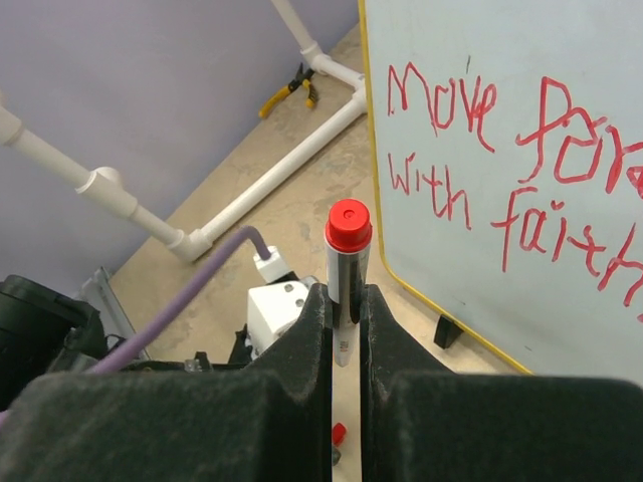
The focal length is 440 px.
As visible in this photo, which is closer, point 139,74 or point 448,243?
point 448,243

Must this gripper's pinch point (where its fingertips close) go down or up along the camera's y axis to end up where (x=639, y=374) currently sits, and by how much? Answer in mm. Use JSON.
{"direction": "down", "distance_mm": 51}

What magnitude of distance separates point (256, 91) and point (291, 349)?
0.77 meters

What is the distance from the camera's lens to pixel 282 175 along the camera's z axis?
64.1 centimetres

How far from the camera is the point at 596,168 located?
0.707ft

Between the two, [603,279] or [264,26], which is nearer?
[603,279]

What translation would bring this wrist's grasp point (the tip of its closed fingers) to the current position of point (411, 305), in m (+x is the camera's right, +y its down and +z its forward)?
(0.083, 0.038, 0.290)

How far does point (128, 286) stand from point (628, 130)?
2.292ft

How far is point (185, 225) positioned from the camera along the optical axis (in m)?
0.73

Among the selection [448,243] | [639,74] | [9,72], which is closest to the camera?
[639,74]

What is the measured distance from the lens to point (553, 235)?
10.02 inches

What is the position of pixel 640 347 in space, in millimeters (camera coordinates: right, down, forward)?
(182, 61, 233)

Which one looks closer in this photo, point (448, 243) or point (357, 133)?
point (448, 243)

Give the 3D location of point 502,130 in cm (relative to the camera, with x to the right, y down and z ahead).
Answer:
(10.9, -6.7, 25.6)

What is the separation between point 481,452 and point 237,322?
536mm

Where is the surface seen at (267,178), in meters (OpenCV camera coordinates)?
(-0.077, -0.090, 0.639)

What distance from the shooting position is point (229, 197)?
2.323 ft

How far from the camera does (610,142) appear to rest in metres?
0.20

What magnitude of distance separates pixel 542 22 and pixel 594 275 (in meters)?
0.14

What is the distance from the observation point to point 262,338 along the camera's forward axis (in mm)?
292

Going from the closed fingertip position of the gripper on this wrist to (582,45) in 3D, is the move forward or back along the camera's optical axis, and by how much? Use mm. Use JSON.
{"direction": "forward", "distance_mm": 51}

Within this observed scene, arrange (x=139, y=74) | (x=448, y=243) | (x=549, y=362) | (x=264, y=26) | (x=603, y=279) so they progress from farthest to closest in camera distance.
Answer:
(x=264, y=26) > (x=139, y=74) > (x=448, y=243) > (x=549, y=362) > (x=603, y=279)

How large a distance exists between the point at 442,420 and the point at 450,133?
0.941 feet

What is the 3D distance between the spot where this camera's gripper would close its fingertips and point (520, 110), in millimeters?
173

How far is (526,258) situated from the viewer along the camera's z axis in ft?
0.92

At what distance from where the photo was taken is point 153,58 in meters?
0.68

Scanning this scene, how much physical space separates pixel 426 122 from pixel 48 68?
56.5cm
